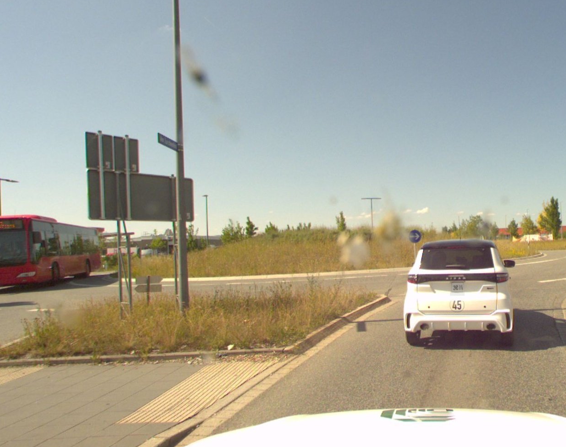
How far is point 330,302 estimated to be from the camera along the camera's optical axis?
843 cm

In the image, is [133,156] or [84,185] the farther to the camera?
[133,156]

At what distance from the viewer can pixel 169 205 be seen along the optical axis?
998 cm

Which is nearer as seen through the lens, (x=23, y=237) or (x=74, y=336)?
(x=74, y=336)

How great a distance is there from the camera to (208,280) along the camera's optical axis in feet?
62.5

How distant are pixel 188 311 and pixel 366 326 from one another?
2824 millimetres

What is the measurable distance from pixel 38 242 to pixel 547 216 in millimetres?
64440

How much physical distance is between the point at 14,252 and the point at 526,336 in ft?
70.7

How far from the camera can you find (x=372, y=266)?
18106mm

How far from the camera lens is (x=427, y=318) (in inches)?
224

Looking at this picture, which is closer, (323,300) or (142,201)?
(323,300)

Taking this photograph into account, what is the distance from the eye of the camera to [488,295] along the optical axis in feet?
17.6

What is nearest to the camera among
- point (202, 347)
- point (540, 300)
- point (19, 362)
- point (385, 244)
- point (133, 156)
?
point (202, 347)

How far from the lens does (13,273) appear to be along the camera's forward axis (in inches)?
816

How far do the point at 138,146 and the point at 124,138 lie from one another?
297 mm

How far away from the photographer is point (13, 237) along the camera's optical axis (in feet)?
69.2

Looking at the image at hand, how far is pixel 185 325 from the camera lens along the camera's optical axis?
24.1 feet

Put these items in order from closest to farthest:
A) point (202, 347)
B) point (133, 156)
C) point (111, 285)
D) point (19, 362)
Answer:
point (202, 347) < point (19, 362) < point (133, 156) < point (111, 285)

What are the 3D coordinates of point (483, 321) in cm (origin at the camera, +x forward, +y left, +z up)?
(538, -262, -128)

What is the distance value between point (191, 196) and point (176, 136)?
80.9 inches

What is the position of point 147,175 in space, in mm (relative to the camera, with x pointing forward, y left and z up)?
(9747, 2427, 887)

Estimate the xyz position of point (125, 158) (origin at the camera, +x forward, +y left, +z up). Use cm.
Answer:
(949, 271, 117)

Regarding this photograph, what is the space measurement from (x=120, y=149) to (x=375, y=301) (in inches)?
222
